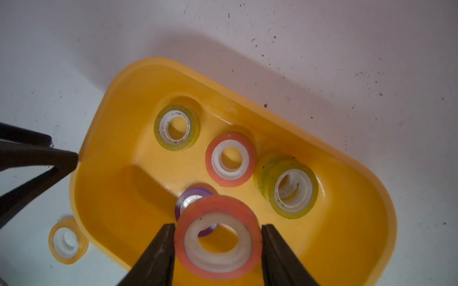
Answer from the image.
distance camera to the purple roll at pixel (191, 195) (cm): 18.6
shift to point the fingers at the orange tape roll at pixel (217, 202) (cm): left: 0.3 / up: 2.2
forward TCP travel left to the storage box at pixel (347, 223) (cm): 3.7
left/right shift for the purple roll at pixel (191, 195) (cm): left: 3.8
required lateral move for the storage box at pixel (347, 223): right
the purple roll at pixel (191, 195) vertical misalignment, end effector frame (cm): down: 4.7
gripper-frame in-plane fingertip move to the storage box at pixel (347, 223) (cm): right: 11.1 / down: 3.6
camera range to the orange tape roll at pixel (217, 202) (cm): 8.7
